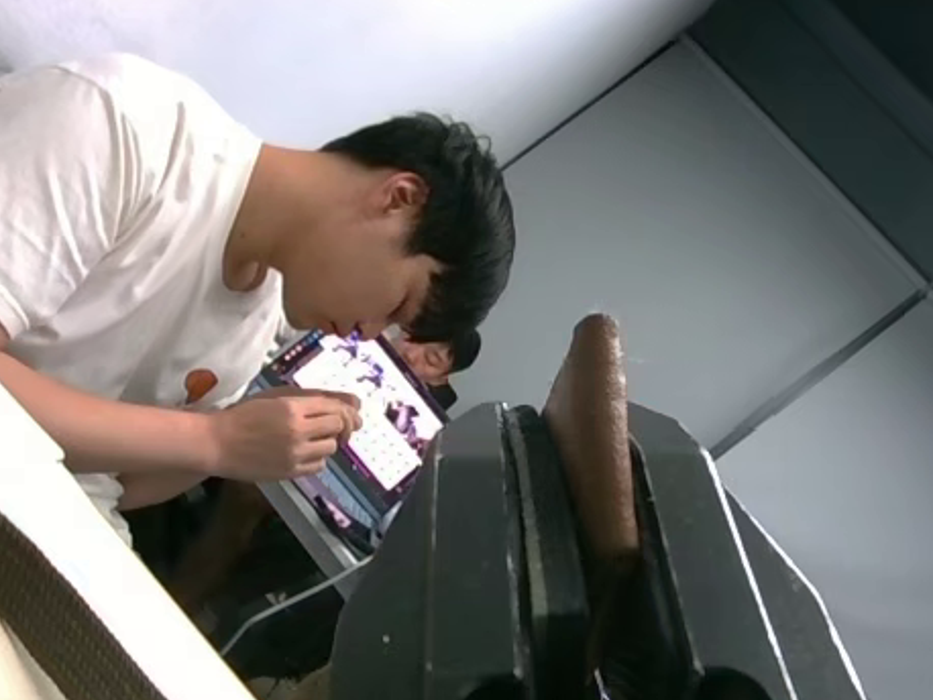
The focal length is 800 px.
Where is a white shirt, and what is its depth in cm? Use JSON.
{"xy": [80, 198], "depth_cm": 62.4}
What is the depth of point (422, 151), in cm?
77.2
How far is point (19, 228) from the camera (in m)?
0.60
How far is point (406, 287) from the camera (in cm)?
80.4
